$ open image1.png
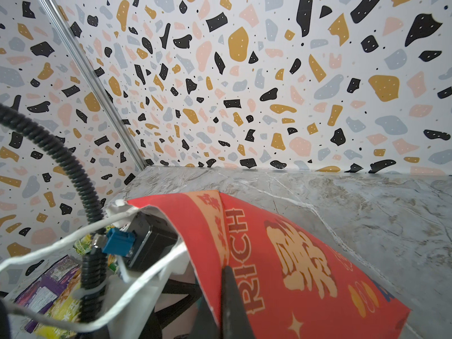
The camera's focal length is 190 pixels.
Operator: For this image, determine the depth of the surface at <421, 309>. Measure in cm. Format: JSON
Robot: {"result_cm": 26.2}
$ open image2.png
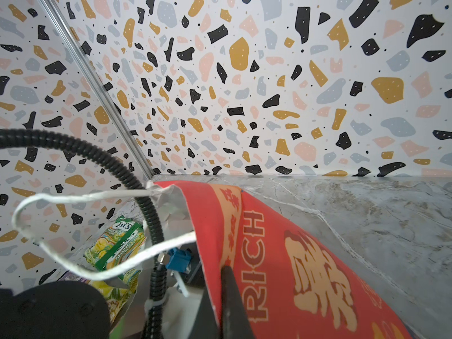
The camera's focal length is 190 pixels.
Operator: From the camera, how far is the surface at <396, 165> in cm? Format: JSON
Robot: {"result_cm": 45.4}
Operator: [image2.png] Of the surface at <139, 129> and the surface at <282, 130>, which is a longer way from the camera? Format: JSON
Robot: {"result": "surface at <139, 129>"}
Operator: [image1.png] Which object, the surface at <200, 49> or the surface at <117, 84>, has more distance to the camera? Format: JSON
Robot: {"result": "surface at <117, 84>"}
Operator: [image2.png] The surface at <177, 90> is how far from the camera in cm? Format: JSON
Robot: {"result_cm": 60.1}
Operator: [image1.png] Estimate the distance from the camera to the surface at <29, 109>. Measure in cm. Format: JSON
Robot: {"result_cm": 56.6}
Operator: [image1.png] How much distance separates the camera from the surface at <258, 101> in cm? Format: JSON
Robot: {"result_cm": 51.7}
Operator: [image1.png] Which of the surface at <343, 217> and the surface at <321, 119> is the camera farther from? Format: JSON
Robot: {"result": "surface at <321, 119>"}
